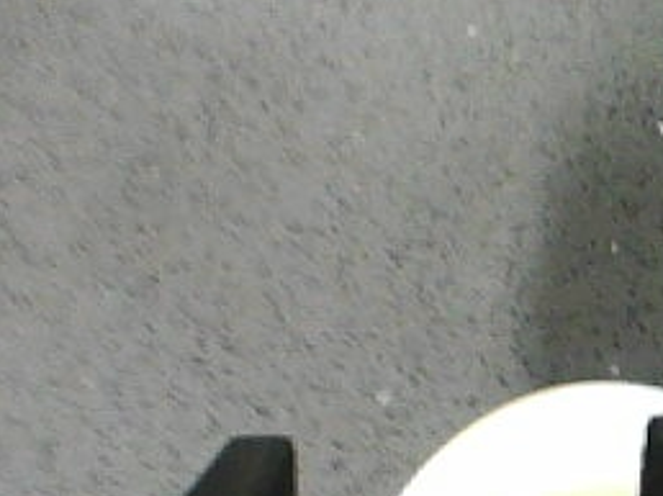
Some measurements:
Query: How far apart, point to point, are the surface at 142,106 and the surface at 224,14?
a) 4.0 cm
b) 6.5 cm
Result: a
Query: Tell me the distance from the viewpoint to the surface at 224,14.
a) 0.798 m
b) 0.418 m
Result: b
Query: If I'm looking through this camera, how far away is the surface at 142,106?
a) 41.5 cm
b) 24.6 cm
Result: a
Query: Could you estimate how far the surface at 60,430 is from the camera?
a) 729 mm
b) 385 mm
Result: b
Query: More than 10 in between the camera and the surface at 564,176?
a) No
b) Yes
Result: b
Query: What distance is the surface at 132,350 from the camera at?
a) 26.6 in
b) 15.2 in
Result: b
